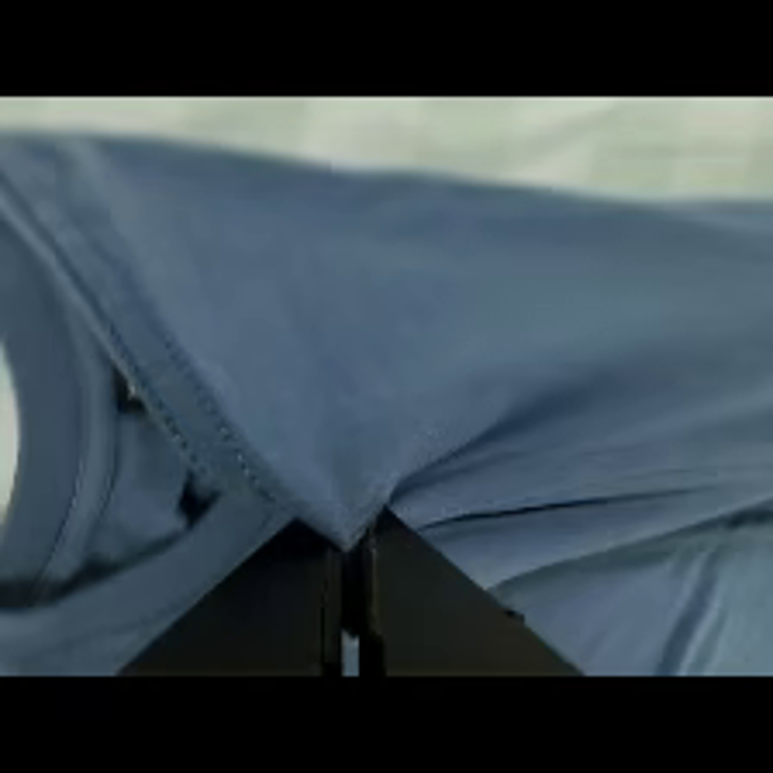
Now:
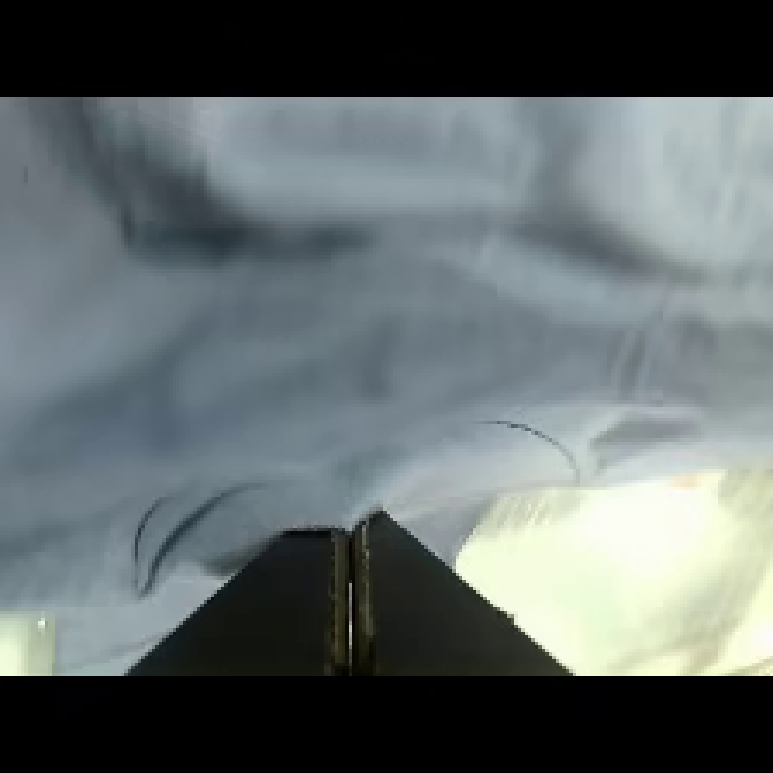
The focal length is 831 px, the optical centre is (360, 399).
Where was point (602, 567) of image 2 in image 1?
out of view
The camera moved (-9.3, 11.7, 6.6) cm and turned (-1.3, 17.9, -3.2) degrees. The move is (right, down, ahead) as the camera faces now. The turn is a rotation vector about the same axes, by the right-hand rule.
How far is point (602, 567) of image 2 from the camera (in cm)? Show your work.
Match in image 1: out of view, so can't triangulate
Depth ≈ 45.5 cm
